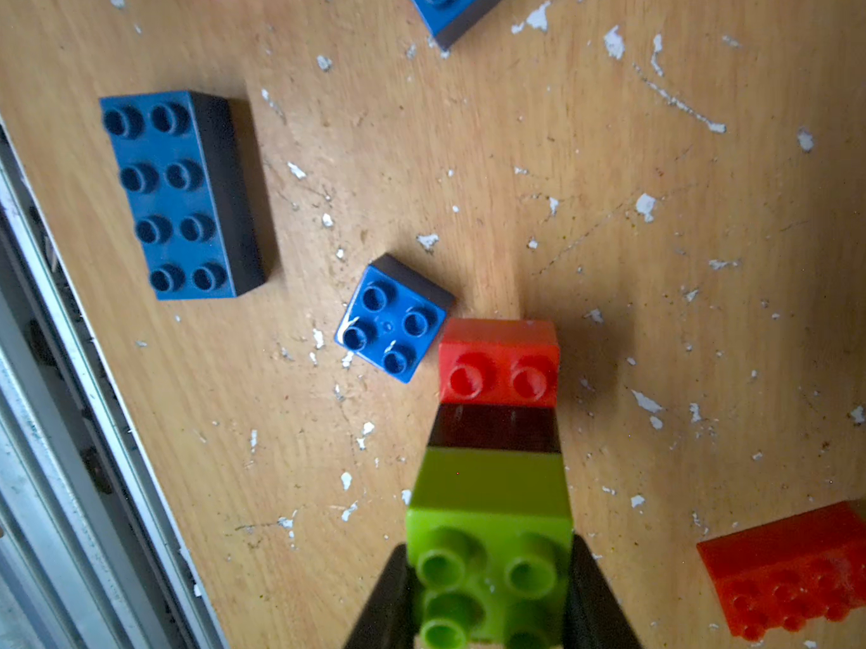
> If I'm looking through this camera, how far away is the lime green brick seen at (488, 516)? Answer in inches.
The lime green brick seen at (488, 516) sits about 3.1 in away.
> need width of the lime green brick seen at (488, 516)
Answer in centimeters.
My estimate is 3.0 cm.
